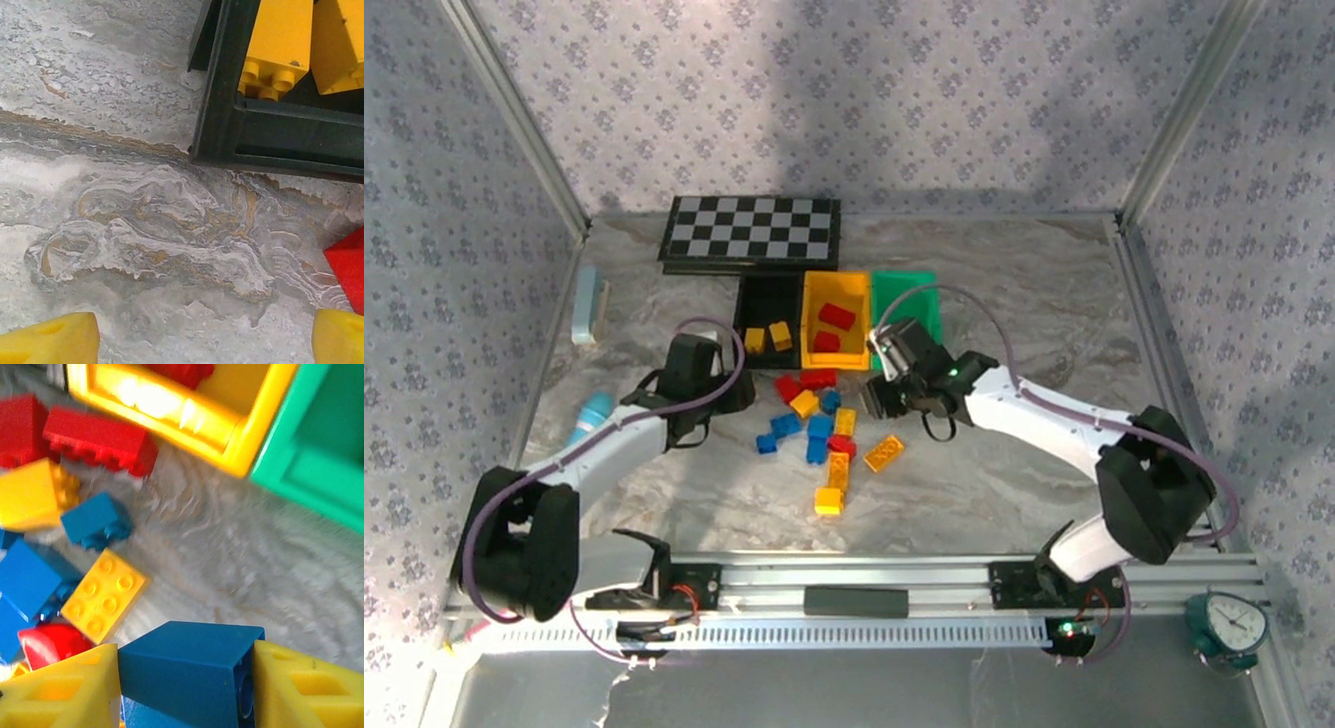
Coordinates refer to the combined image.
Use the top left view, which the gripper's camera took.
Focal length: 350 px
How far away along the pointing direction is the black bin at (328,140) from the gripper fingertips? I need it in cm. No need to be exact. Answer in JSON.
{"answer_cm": 6}
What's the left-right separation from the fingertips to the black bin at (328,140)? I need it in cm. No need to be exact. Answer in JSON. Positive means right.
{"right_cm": 5}
